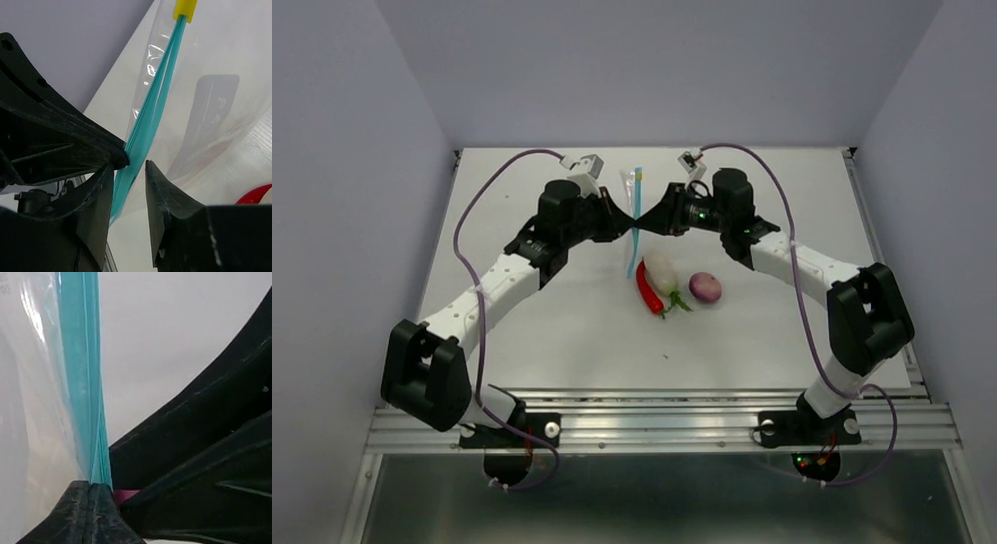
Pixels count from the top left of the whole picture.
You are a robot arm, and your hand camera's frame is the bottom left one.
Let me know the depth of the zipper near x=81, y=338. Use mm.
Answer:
Close to 136 mm.
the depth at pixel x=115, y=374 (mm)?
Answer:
The camera is 443 mm from pixel x=115, y=374.
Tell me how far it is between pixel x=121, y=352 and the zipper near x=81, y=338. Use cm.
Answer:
Straight line: 32.1 cm.
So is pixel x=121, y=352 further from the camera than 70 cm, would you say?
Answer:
No
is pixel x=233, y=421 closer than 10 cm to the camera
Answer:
No
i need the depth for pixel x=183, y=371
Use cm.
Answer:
It's roughly 50.6 cm from the lens.
